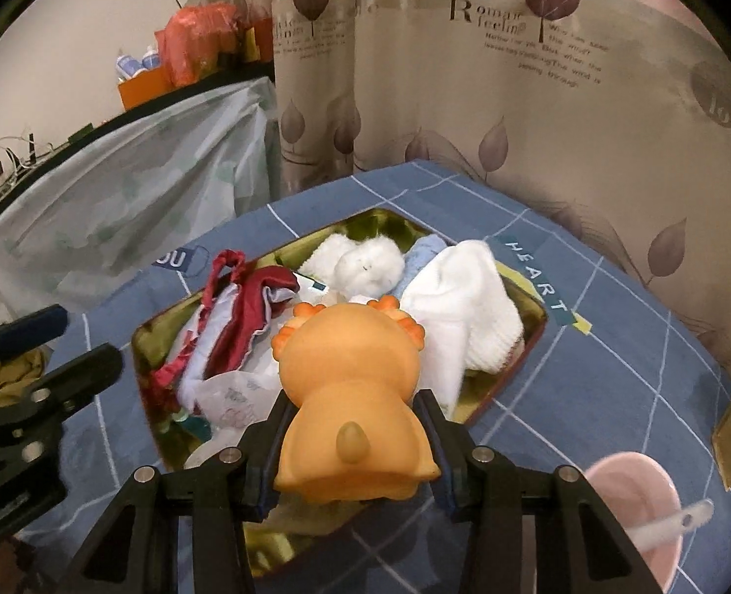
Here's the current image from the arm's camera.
Q1. The spot at x=580, y=164 and the spot at x=523, y=294: which of them is farther from the lens?
A1. I'd go with the spot at x=580, y=164.

Q2. What's the depth to the spot at x=520, y=106?
A2. Roughly 0.304 meters from the viewpoint.

Q3. I want to know how far the spot at x=280, y=349 is from the camera.
A3. Around 0.108 meters.

Q4. Does the spot at x=266, y=158 fall at a range of less than 1.6 meters from the camera?
A4. Yes

